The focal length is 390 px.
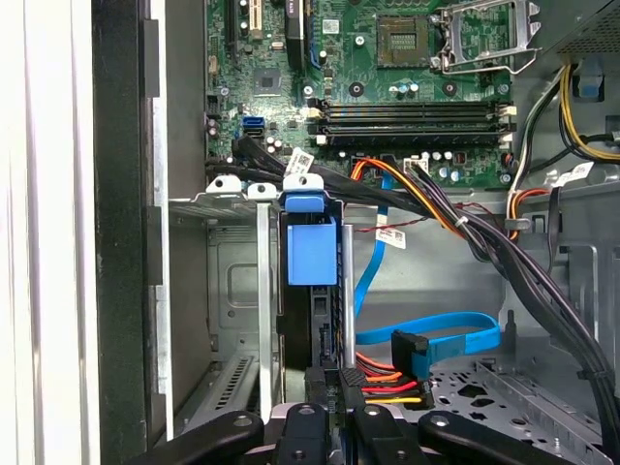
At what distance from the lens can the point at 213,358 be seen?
1.025 ft

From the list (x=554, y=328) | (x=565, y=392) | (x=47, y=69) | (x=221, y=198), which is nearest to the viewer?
(x=221, y=198)

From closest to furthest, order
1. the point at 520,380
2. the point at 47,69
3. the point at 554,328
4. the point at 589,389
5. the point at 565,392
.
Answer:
the point at 554,328
the point at 589,389
the point at 565,392
the point at 520,380
the point at 47,69

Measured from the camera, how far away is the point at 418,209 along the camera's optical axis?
0.849 ft

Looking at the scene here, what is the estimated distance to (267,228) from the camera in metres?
0.170

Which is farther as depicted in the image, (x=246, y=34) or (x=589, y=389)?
(x=246, y=34)

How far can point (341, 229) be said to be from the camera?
0.581ft

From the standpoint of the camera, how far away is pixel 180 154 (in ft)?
0.774

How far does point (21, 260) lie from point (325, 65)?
0.305m

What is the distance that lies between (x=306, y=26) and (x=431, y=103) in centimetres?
11.3

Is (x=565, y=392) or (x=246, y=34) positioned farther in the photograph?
(x=246, y=34)

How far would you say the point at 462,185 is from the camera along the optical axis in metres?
0.309

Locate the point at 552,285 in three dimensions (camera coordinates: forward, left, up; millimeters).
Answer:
(220, -141, -27)

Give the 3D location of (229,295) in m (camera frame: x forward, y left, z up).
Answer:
(0.317, 0.065, -0.048)

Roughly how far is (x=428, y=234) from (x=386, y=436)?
250 mm

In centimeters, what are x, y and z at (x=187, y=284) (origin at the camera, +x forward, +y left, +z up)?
(25.3, 8.0, -3.0)

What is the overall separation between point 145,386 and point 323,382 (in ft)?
0.232

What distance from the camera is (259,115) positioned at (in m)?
0.306

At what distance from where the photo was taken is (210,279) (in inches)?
12.48

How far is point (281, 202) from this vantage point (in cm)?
16.7

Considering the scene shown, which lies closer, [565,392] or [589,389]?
[589,389]

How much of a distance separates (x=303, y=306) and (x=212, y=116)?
19.3 centimetres

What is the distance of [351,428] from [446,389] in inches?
7.74
